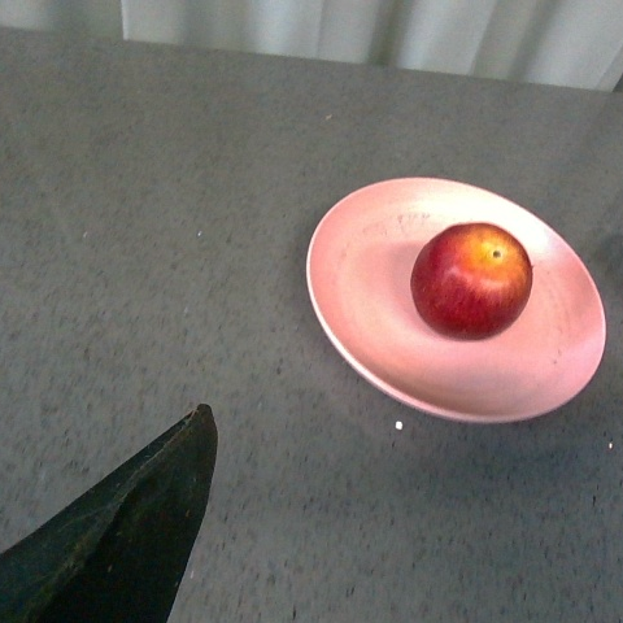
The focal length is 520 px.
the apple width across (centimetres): 8
